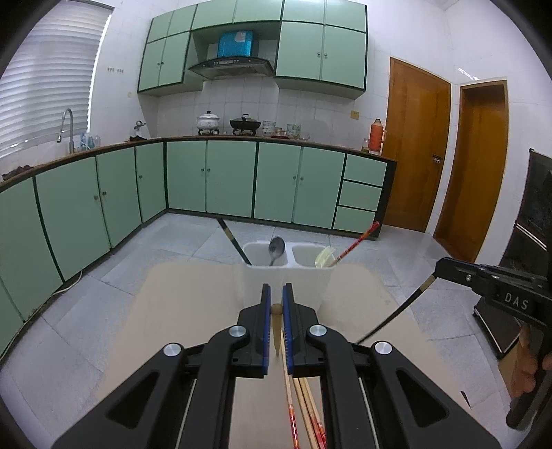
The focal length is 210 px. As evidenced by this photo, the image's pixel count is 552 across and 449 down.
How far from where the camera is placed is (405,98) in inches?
64.47

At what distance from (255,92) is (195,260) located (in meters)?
1.801

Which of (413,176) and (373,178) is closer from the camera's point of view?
(373,178)

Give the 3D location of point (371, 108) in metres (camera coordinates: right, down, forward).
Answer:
(1.015, -1.333, 1.786)

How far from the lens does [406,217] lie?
2.249 m

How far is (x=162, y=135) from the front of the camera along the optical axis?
7.143 ft

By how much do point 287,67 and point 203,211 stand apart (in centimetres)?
155.2

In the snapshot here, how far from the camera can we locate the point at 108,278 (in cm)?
101.9

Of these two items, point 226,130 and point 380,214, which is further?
point 226,130

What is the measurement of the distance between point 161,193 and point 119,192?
0.625 metres

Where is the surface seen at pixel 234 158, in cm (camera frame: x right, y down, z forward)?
(-36.0, -65.6, 171.2)

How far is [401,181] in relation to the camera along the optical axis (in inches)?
81.74

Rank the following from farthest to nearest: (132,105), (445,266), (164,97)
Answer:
(164,97), (132,105), (445,266)

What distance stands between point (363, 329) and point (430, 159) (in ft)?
8.183

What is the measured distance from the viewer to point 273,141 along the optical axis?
5.278 ft

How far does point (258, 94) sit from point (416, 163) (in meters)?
1.928

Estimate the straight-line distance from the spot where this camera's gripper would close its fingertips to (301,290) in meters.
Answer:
0.223

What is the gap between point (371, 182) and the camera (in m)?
1.634

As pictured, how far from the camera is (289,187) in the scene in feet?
5.795

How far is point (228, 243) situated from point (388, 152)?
1903 mm

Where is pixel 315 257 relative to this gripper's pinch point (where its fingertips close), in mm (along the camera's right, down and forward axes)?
(72, 7, 250)

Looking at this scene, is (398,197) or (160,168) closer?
(160,168)

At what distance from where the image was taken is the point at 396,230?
7.162 ft

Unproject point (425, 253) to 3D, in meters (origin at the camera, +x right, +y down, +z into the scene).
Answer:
(1.515, 0.187, 1.755)

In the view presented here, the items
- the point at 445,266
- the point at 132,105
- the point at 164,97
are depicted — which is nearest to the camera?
the point at 445,266

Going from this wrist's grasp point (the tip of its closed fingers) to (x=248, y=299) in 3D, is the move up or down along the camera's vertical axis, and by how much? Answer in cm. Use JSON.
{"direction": "down", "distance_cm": 7.5}

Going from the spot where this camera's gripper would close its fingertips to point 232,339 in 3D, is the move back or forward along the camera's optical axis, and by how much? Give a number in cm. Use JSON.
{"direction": "back", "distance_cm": 6.0}
